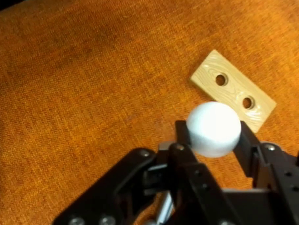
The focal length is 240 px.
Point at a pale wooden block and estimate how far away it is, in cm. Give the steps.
Location: (235, 90)
Edge pixels: (201, 63), (267, 117)
Apparent size = sqrt((267 - 201)^2 + (117 - 63)^2) = 85 px
True size: about 8.8 cm
Depth = focal length * true size / apparent size = 240 * 8.8 / 85 = 24.8 cm
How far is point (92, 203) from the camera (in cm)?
8.7
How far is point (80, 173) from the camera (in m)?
0.23
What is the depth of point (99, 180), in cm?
10.0
